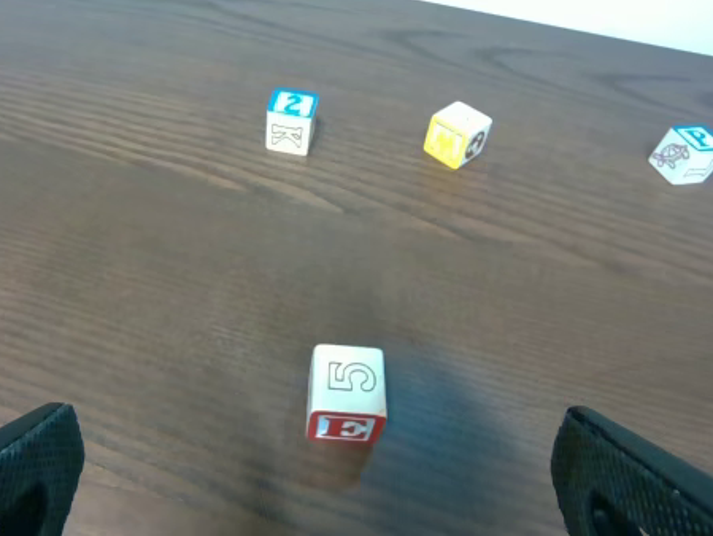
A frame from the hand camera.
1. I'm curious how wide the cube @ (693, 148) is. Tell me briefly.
Close to 41 mm.
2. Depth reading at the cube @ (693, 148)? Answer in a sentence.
It's about 350 mm away.
